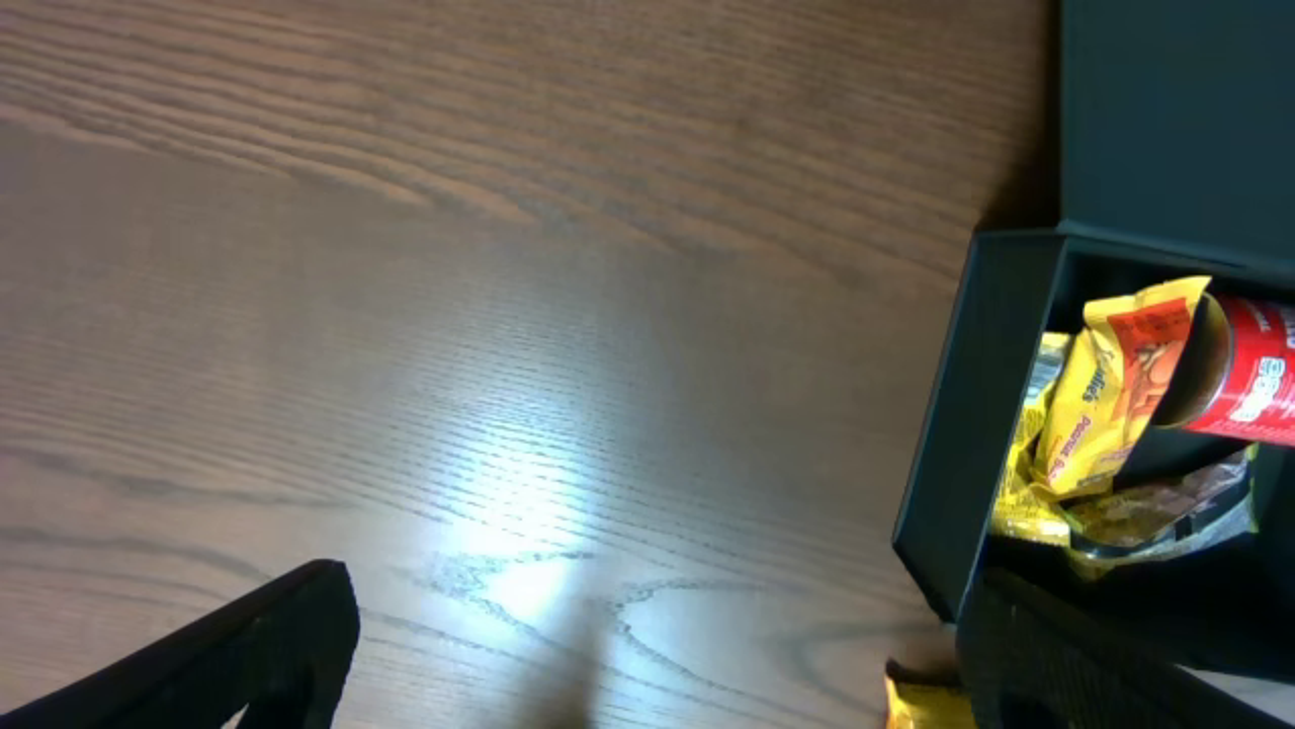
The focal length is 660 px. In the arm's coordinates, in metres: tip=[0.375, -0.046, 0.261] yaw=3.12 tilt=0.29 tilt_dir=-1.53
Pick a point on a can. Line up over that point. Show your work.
Can: at (1229, 395)
Where the gripper would land: (658, 343)
Error right in the picture ≈ 0.250 m
Error up in the picture ≈ -0.009 m
Picture right, in the arm's axes = (cos(yaw), sin(yaw)) = (cos(3.12), sin(3.12)) = (-1.000, 0.022)
Picture up, in the arm's axes = (-sin(yaw), cos(yaw)) = (-0.022, -1.000)
Move = error right · picture right + error up · picture up = 0.250 · (-1.000, 0.022) + (-0.009) · (-0.022, -1.000) = (-0.250, 0.014) m
Goal = tip + move = (0.375, -0.046) + (-0.250, 0.014) = (0.125, -0.032) m
Length of the move = √((-0.250)² + 0.014²) = 0.250 m
Lined up before moving (within 0.02 m)? 0.250 ≥ 0.02, so no
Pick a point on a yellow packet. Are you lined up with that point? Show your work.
Yellow packet: at (1126, 351)
Where the gripper would land: (658, 343)
Error right in the picture ≈ 0.213 m
Error up in the picture ≈ 0.009 m
Picture right, in the arm's axes = (cos(yaw), sin(yaw)) = (cos(3.12), sin(3.12)) = (-1.000, 0.022)
Picture up, in the arm's axes = (-sin(yaw), cos(yaw)) = (-0.022, -1.000)
Move = error right · picture right + error up · picture up = 0.213 · (-1.000, 0.022) + 0.009 · (-0.022, -1.000) = (-0.213, -0.004) m
Goal = tip + move = (0.375, -0.046) + (-0.213, -0.004) = (0.162, -0.050) m
Length of the move = √((-0.213)² + (-0.004)²) = 0.213 m
Lined up (within 0.02 m)? 0.213 ≥ 0.02, so no
